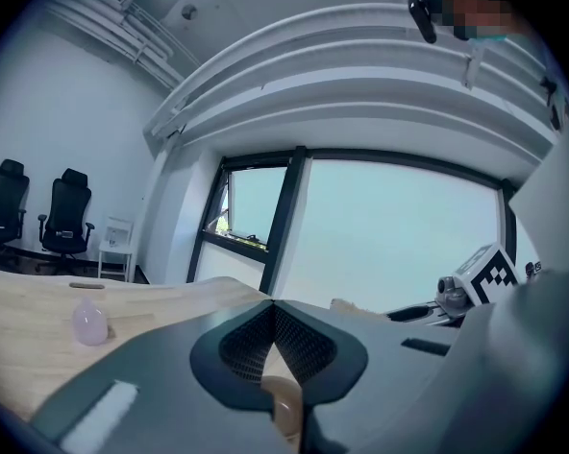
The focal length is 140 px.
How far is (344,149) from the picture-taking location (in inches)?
39.10

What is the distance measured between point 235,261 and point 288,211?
656mm

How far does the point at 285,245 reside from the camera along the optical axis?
105.3 cm

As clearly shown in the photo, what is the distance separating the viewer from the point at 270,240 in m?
1.021

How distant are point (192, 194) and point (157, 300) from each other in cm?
121.3

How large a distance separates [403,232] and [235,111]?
63.52 inches

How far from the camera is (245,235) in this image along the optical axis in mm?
1502

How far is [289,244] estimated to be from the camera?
107.0 cm

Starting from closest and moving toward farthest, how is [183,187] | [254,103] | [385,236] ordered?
[385,236]
[254,103]
[183,187]

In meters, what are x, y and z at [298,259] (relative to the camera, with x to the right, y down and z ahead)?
(0.101, 0.234, 1.021)

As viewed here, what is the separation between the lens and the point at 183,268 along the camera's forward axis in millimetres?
1267

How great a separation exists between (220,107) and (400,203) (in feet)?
5.607

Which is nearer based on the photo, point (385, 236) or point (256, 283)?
point (385, 236)

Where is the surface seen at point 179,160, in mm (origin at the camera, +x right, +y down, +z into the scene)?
(-1346, -873, 1515)

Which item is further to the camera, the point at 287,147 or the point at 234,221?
the point at 234,221

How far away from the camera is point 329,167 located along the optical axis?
1060mm

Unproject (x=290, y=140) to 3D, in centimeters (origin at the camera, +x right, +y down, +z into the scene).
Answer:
(5.6, -68.5, 105.4)

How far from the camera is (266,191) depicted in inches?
54.08

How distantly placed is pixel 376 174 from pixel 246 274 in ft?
4.110

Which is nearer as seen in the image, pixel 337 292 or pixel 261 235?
pixel 337 292

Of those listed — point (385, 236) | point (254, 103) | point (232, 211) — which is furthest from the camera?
point (232, 211)

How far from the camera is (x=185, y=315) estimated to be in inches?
12.80

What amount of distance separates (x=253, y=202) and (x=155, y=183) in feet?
4.284
